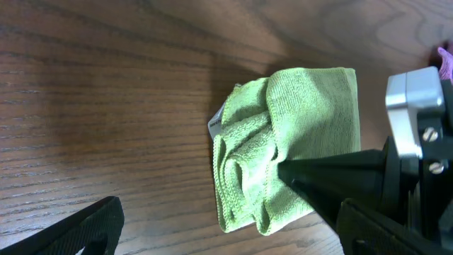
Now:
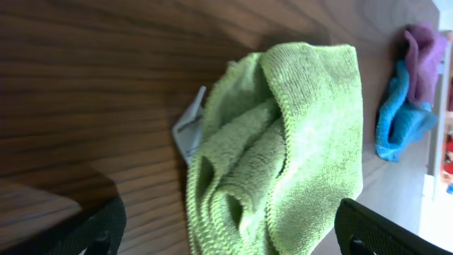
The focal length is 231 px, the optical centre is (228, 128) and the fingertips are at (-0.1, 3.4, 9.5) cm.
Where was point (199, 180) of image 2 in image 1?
[219, 154]
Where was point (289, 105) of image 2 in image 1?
[276, 113]
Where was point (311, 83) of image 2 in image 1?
[297, 98]
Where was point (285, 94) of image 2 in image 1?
[274, 106]
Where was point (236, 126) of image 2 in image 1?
[243, 122]
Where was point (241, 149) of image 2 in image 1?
[245, 137]
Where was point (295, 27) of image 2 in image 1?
[301, 56]
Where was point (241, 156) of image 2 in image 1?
[245, 141]
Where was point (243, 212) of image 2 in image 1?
[242, 172]
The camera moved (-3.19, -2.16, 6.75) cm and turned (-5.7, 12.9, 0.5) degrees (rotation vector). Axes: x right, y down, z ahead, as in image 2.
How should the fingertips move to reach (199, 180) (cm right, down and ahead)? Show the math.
Same point in image 1: (219, 154)
Lens distortion: small
Corrected for the turn = (219, 154) rotated by (5.7, -12.9, -0.5) degrees = (166, 132)
Disparity in y = 132 − 180 = -48 px
Pixels from centre = 132 − 128 = 4 px
Depth = (focal length × move down − pixels from centre × move ahead) / disparity = (231 × (-2.16) − 4 × 6.75) / (-48) = (-498.96 − 27) / (-48) = -525.96 / (-48) = 11.0 cm
Right of the camera = (x − centre x) × depth / focal length = (199 − 228) × 11.0 / 231 = -1.4 cm
Down from the camera = (y − centre y) × depth / focal length = (180 − 128) × 11.0 / 231 = 2.5 cm
From the fingertips = (right, down, depth) − fingertips = (-1.4, 2.5, 11.0) − (-0.1, 3.4, 9.5) = (-1.3, -0.9, 1.5) cm
Is that point where the fingertips would close? no
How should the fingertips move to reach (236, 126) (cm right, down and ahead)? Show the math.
Same point in image 1: (243, 122)
Lens distortion: small
Corrected for the turn = (243, 122) rotated by (5.7, -12.9, -0.5) degrees = (190, 99)
Disparity in x = 190 − 236 = -46 px
Pixels from centre = 190 − 228 = -38 px
Depth = (focal length × move right − pixels from centre × move ahead) / disparity = (231 × (-3.19) − (-38) × 6.75) / (-46) = (-736.89 − (-256.5)) / (-46) = -480.39 / (-46) = 10.4 cm
Right of the camera = (x − centre x) × depth / focal length = (236 − 228) × 10.4 / 231 = 0.4 cm
Down from the camera = (y − centre y) × depth / focal length = (126 − 128) × 10.4 / 231 = -0.1 cm
From the fingertips = (right, down, depth) − fingertips = (0.4, -0.1, 10.4) − (-0.1, 3.4, 9.5) = (0.5, -3.5, 0.9) cm
Is that point where the fingertips would close? no
